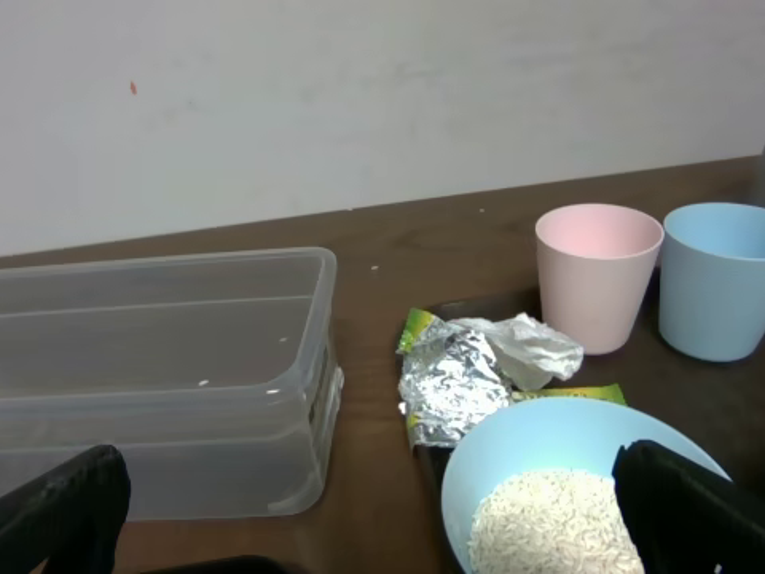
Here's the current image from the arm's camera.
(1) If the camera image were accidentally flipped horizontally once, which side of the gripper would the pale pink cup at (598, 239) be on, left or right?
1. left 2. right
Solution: 1. left
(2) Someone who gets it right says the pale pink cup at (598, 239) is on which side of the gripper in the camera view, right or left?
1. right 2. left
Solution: 1. right
